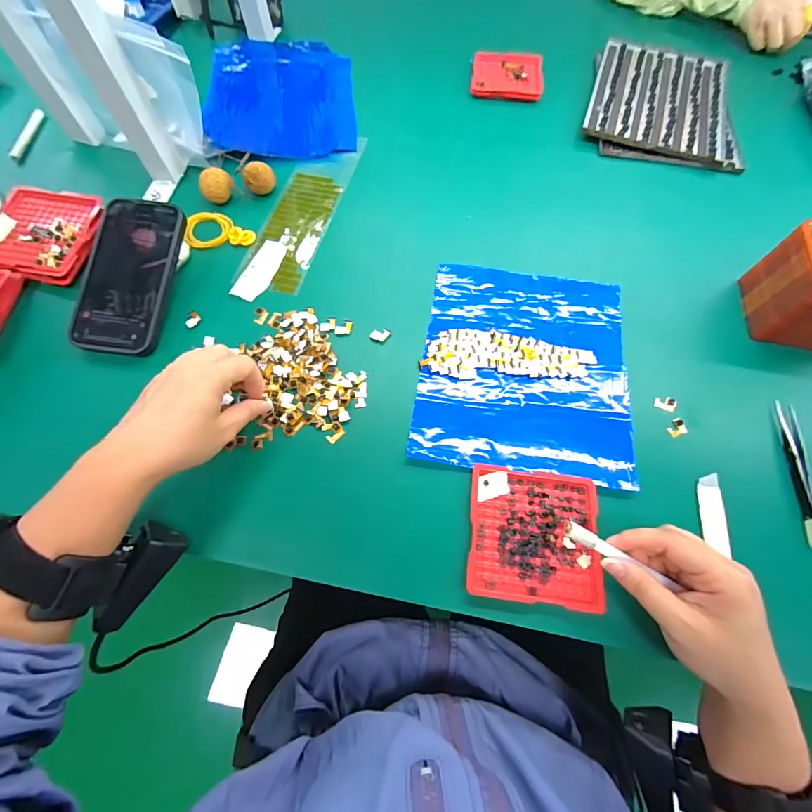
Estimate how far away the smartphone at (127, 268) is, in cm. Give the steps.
Edge pixels: (147, 201), (109, 353)
Actual span across the line of sight ≈ 15.5 cm
Span in the image = √((147 − 109)² + (353 − 201)²) = 157 px
Focal length ≈ 400 px
Depth = focal length × actual span / span in the image = 400 × 15.5 / 157 = 39.5 cm
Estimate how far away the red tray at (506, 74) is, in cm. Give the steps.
Edge pixels: (470, 74), (543, 79)
Actual span across the line of sight ≈ 10.7 cm
Span in the image = √((543 − 470)² + (79 − 74)²) = 73 px
Depth = focal length × actual span / span in the image = 400 × 10.7 / 73 = 58.6 cm
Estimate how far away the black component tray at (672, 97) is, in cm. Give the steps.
Edge pixels: (581, 131), (744, 164)
Actual span across the line of sight ≈ 23.7 cm
Span in the image = √((744 − 581)² + (164 − 131)²) = 166 px
Depth = focal length × actual span / span in the image = 400 × 23.7 / 166 = 57.1 cm
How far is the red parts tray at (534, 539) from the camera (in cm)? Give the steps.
Edge pixels: (535, 473), (535, 603)
Actual span across the line of sight ≈ 10.2 cm
Span in the image = 603 − 473 = 130 px
Depth = focal length × actual span / span in the image = 400 × 10.2 / 130 = 31.4 cm
